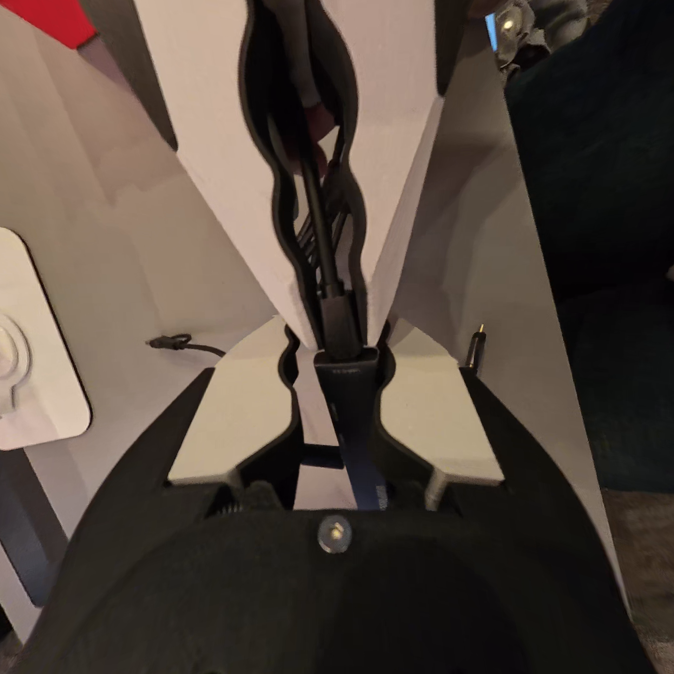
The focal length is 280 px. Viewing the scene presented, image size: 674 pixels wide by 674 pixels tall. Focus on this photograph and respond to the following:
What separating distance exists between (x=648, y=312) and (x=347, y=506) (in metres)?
0.317

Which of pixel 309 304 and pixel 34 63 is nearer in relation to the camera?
pixel 309 304

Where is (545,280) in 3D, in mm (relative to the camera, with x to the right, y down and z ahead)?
(153, -42, 207)

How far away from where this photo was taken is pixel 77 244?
0.275 metres

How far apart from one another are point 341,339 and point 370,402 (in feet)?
0.088

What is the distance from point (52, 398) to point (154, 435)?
36.3 centimetres

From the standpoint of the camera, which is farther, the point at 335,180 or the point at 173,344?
the point at 173,344

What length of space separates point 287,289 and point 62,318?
34.8cm

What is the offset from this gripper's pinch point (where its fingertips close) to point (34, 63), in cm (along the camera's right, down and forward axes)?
(-26.7, -23.1, 10.7)

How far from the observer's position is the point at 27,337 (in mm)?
302

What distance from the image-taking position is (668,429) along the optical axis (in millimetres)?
231

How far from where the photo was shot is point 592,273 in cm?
26.8

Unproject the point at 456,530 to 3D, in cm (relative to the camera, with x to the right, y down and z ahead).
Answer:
(2.1, 3.4, 4.9)

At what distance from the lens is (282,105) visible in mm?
89

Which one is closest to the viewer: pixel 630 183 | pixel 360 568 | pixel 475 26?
pixel 360 568

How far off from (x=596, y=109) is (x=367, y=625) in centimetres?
34.6

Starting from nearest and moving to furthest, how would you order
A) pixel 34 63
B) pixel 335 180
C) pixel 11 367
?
pixel 335 180, pixel 34 63, pixel 11 367

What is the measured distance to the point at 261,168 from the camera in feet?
0.227

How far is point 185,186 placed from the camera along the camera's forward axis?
245 mm

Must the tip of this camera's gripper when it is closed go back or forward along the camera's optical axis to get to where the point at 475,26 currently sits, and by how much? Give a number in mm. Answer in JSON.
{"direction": "forward", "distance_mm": 45}

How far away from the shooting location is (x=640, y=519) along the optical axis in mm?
890

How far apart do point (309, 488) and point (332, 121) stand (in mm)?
287

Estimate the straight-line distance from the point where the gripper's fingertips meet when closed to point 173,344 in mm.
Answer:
198

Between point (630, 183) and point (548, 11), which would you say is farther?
point (548, 11)

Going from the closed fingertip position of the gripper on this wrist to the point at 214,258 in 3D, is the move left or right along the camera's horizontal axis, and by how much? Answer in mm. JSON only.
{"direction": "left", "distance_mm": 110}

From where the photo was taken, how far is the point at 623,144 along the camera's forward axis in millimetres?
215

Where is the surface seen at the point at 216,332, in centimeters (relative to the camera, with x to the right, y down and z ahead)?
(-11.3, -0.4, 26.5)
